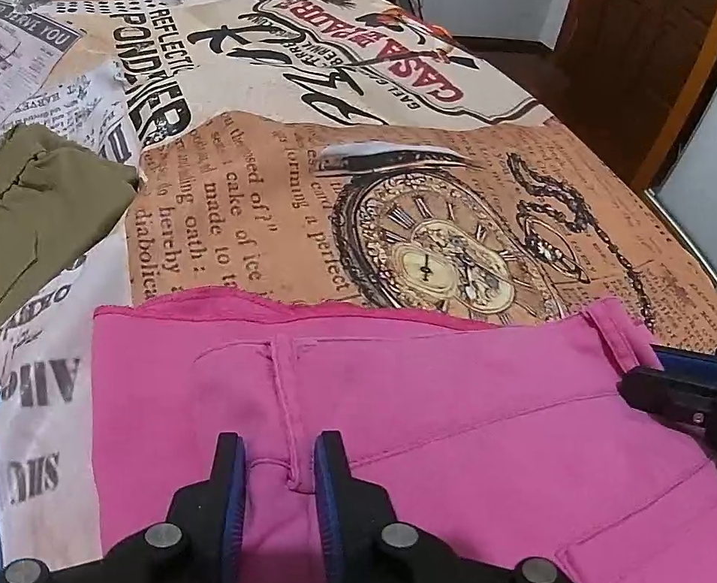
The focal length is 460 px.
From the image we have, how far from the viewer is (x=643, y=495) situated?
0.437 feet

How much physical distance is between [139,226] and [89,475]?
0.356 feet

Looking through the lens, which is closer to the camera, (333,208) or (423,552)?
(423,552)

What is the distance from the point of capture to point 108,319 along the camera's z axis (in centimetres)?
15.2

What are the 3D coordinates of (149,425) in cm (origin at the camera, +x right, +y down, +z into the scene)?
(-6.3, 4.0, 12.5)

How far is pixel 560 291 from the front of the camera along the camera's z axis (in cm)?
25.4

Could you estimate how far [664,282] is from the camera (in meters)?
0.28

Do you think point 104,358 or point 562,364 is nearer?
point 104,358

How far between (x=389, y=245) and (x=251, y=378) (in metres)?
0.11

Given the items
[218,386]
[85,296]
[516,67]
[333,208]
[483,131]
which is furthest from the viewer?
[516,67]

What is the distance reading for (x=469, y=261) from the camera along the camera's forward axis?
9.27 inches

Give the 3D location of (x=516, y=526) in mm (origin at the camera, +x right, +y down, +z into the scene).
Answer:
(50, 68, 120)

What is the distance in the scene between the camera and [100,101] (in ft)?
1.15

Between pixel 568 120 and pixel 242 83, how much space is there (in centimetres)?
171.3

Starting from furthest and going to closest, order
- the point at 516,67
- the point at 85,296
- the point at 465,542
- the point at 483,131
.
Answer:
1. the point at 516,67
2. the point at 483,131
3. the point at 85,296
4. the point at 465,542

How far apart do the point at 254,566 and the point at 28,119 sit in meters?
0.44

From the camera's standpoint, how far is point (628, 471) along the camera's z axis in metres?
0.14

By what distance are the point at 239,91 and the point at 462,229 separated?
0.17m

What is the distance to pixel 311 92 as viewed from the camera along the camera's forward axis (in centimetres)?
32.4

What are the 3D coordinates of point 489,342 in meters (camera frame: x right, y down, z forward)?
(0.053, 0.019, 0.178)

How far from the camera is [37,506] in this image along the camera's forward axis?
0.11 meters

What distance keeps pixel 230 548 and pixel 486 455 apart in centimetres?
9.0

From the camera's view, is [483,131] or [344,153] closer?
[344,153]
